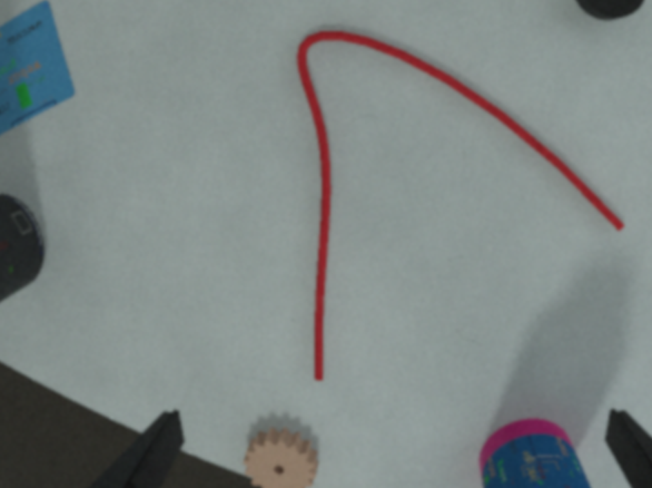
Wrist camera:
The gear at (280,461) is at a depth of 301 millimetres.
From where the picture was taken, the spot at pixel (565,253) is about 264 millimetres away.
The estimated depth of the spot at pixel (231,95) from the camera is 264 millimetres.
The spot at pixel (516,396) appears at a camera distance of 287 millimetres.
The image puts the spot at pixel (51,472) at a depth of 668 millimetres.
The estimated depth of the spot at pixel (393,245) from the camera is 273 millimetres.
